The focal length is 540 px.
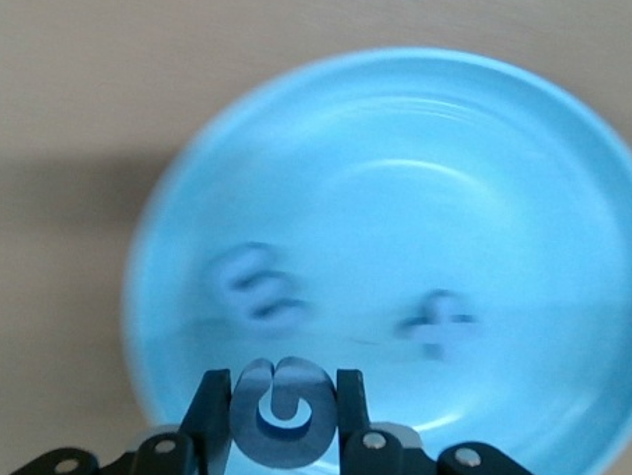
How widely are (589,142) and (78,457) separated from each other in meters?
0.177

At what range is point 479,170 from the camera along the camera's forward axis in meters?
0.199

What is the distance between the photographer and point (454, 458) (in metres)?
0.112

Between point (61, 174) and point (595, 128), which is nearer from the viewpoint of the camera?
point (595, 128)

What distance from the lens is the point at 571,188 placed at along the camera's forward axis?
196mm

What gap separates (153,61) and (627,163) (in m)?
0.169

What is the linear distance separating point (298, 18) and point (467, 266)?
113mm

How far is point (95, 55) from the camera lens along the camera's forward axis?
7.52 inches

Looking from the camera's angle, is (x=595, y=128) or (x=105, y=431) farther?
(x=105, y=431)

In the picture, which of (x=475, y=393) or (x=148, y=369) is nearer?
(x=148, y=369)

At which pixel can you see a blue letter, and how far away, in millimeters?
(283,414), 143 millimeters

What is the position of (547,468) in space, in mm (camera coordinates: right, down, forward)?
(92, 92, 218)

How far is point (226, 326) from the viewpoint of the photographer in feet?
0.692

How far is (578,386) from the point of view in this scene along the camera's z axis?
21.4cm

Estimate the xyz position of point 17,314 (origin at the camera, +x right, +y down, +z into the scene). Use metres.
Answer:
(-0.119, 0.030, 0.216)

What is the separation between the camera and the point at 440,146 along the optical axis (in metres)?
0.197

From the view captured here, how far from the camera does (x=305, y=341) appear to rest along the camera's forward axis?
8.52 inches
